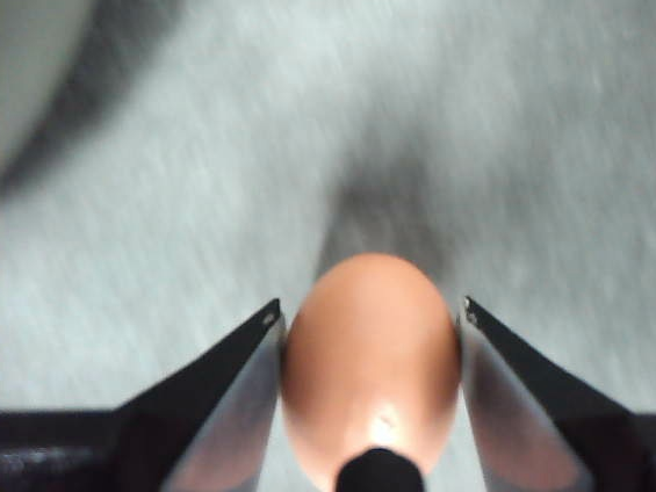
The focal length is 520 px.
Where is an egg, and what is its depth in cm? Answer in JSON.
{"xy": [370, 357], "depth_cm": 10.3}
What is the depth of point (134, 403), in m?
0.08
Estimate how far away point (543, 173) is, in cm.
14.3
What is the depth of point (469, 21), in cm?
14.2
